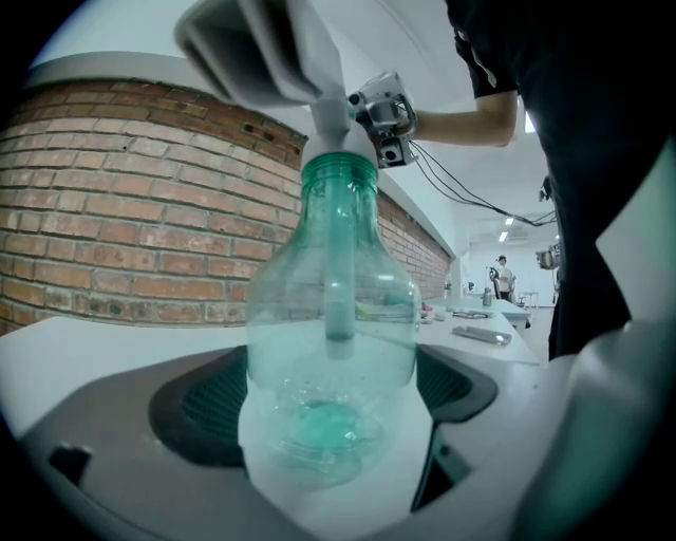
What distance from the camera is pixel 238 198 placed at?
38.0 cm

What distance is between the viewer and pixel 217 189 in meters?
0.338

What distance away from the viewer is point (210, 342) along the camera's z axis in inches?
10.07

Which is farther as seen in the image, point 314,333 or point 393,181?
point 393,181

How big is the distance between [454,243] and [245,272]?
2605 mm

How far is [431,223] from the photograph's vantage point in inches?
47.34

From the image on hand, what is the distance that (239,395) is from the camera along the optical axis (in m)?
0.060

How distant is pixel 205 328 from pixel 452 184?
2847mm

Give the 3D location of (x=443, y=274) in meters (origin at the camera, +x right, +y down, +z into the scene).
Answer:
(1.555, 0.046, 2.101)

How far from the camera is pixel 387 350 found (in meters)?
0.066

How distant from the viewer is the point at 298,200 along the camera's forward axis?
1.698 feet

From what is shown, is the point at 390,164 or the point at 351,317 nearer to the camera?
the point at 351,317

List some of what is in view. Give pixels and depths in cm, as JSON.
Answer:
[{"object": "bottle", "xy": [327, 348], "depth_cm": 6.2}]

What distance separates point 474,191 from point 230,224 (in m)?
3.339

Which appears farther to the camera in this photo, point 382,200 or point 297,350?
point 382,200

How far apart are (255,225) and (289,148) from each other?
1.093ft

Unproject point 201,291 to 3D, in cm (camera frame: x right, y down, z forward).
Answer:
(-33.1, 4.9, 31.6)

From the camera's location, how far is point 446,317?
56.6 centimetres
